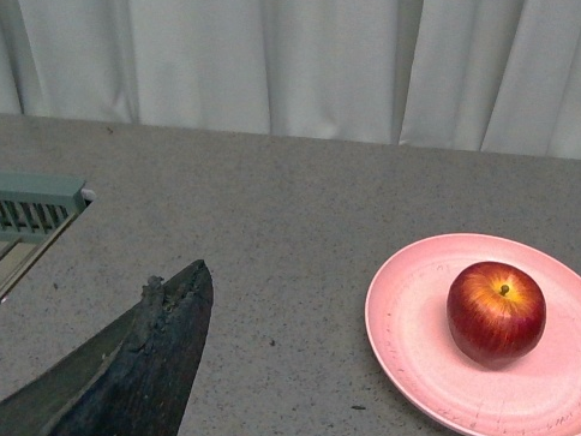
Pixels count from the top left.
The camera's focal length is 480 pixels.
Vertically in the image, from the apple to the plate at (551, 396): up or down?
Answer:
down
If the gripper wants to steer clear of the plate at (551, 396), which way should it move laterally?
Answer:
left
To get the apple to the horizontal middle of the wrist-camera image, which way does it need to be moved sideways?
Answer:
left
